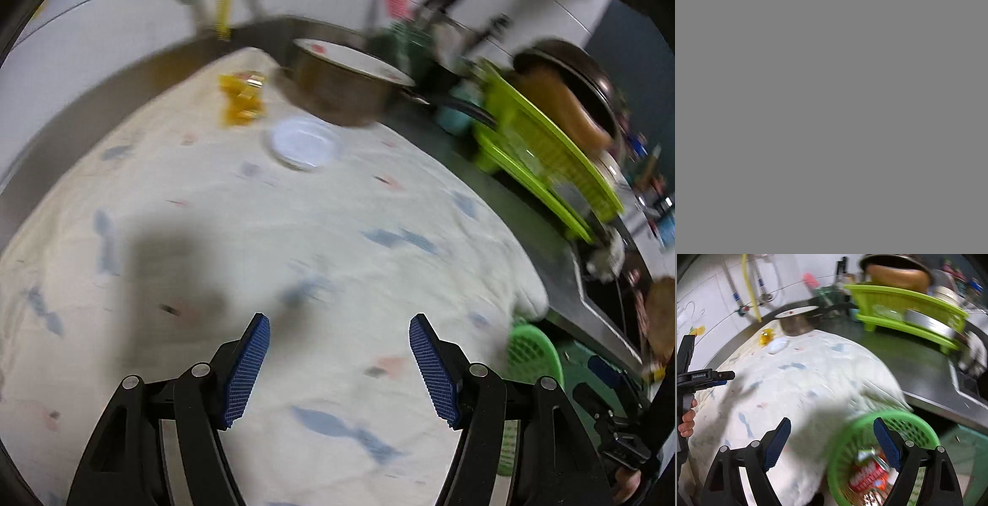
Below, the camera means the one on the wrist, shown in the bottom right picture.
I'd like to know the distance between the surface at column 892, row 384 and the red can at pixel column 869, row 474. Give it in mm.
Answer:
234
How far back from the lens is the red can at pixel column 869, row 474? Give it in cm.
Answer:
23.3
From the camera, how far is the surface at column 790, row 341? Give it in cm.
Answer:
44.6
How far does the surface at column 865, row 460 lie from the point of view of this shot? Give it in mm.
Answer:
299
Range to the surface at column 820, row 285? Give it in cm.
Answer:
46.2
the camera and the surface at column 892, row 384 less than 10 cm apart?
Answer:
No
